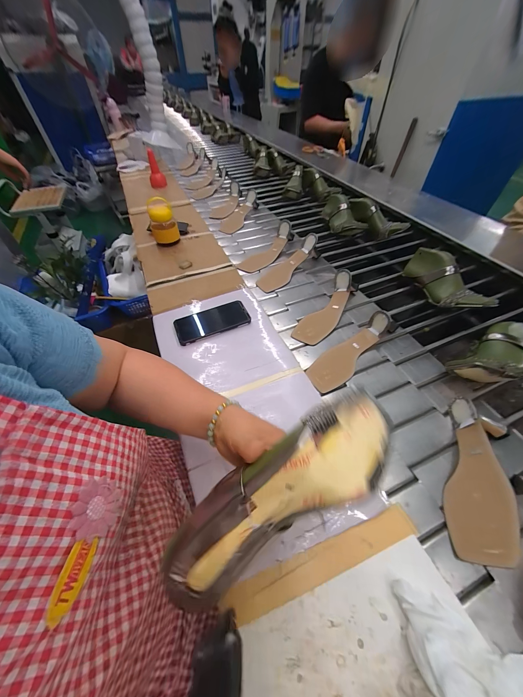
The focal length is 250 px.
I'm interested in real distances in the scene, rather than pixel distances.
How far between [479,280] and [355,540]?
2.701 feet

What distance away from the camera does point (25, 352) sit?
0.634ft

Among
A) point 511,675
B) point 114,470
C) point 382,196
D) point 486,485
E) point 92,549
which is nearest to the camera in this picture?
point 92,549

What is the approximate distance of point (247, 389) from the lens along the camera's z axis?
0.48 metres

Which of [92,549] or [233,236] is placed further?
[233,236]

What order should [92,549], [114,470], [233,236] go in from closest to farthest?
[92,549] → [114,470] → [233,236]

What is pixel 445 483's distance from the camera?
391 millimetres

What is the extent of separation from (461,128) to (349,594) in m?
1.61

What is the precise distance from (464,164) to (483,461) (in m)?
1.60

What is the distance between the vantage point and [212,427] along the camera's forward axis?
0.992 feet

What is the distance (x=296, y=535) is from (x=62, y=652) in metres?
0.23

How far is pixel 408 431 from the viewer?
44.4 cm

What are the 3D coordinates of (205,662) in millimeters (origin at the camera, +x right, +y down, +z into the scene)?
(-28, 157, 122)

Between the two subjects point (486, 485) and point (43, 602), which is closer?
point (43, 602)

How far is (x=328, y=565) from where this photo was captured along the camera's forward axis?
0.29 meters

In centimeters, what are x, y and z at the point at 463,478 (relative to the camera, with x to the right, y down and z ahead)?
(31.1, 20.1, 37.8)

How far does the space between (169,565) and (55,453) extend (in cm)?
12.1

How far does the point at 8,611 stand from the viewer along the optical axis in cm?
13.6

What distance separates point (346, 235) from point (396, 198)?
39.2 centimetres

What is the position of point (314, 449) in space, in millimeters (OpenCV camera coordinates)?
(42, 80, 194)

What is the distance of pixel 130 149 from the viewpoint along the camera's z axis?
4.197ft

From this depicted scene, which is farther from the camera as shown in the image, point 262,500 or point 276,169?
point 276,169

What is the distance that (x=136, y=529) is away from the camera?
0.25 metres
